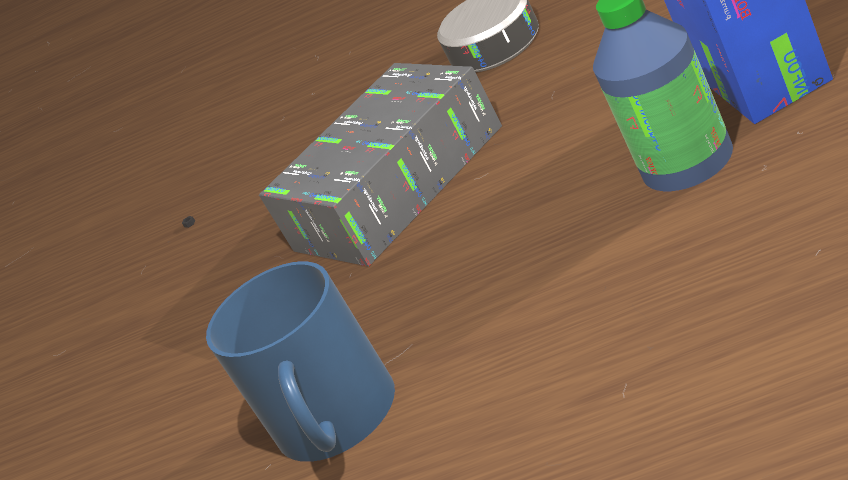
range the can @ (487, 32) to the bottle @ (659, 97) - 314 millimetres.
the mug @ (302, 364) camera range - 948 millimetres.
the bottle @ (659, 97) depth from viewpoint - 1006 millimetres.
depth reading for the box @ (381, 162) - 1143 millimetres.
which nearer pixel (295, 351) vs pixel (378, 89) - Pixel (295, 351).
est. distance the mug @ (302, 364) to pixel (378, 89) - 352 millimetres.
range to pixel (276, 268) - 1008 millimetres.
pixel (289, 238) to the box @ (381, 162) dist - 111 millimetres.
